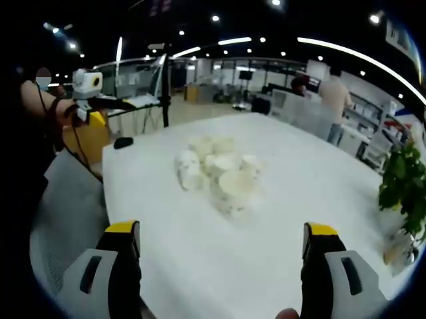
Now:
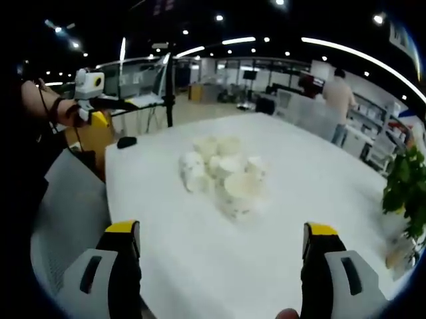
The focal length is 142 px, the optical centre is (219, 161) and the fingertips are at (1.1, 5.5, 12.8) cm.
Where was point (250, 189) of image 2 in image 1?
[244, 187]
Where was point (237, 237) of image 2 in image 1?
[232, 234]
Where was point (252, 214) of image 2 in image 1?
[247, 211]
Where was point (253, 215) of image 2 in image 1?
[249, 212]
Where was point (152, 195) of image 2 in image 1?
[148, 193]
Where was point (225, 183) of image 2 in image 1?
[220, 181]
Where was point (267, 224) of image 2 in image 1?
[262, 221]
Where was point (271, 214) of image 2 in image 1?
[266, 212]
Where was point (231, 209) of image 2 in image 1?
[226, 206]
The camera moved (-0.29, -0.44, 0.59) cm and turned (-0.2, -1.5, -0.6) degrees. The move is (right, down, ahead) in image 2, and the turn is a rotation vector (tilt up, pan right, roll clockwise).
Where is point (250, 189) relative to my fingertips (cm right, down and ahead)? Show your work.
Same point in image 1: (244, 187)
Lens distortion: small
Without the rotation = (244, 187) rotated by (0.2, 1.5, 0.6) degrees = (248, 187)
Shift in x = 248 - 250 = -2 px, too small to triangulate
Depth: about 25.2 cm
Right of the camera: about 5.6 cm
Down from the camera: about 5.1 cm
From the fingertips = (right, down, depth) - fingertips = (5.6, 5.1, 25.2) - (1.1, 5.5, 12.8) = (4.5, -0.4, 12.4) cm
Is that point where the fingertips would close? no
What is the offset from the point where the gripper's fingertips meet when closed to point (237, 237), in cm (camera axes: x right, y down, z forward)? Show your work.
Same point in image 1: (232, 234)
Lens distortion: too large to triangulate
Depth: about 24.9 cm
Right of the camera: about 3.4 cm
Down from the camera: about 14.9 cm
From the fingertips = (right, down, depth) - fingertips = (3.4, 14.9, 24.9) - (1.1, 5.5, 12.8) = (2.3, 9.4, 12.1) cm
Is that point where the fingertips would close? no
